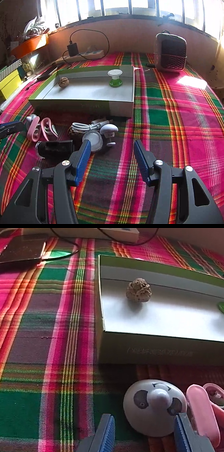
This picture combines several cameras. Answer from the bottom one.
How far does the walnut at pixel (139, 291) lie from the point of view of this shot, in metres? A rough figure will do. Estimated at 0.22 metres.
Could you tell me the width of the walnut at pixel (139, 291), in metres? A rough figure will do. Around 0.03 metres across.
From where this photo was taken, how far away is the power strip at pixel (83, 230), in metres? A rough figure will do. Approximately 0.35 metres.
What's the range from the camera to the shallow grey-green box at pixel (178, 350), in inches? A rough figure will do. That's 7 inches.
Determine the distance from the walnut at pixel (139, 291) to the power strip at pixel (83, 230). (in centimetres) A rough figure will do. approx 27 centimetres
